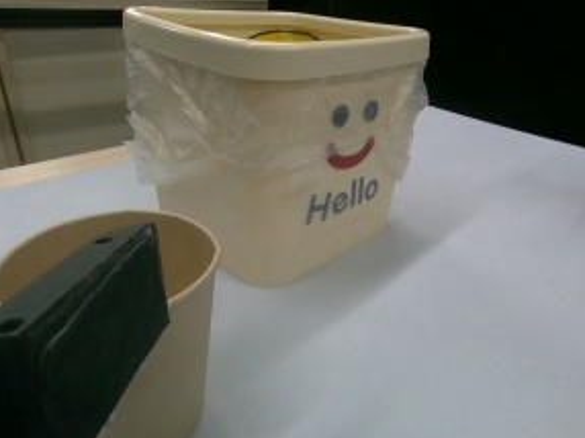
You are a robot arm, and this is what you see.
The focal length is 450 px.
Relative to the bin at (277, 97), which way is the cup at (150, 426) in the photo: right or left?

Left.

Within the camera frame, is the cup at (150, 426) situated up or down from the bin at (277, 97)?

Down.

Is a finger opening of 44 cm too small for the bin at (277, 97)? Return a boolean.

False

